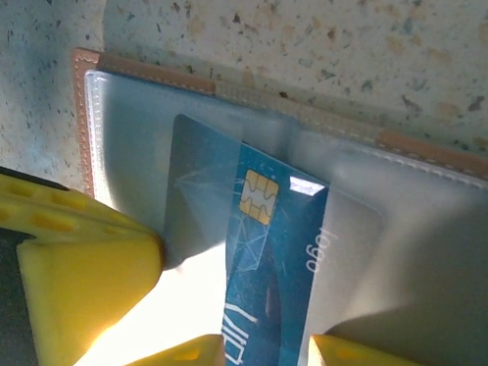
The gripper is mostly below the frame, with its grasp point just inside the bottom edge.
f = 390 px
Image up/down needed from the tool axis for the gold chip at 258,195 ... Up
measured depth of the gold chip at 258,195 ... 9 centimetres
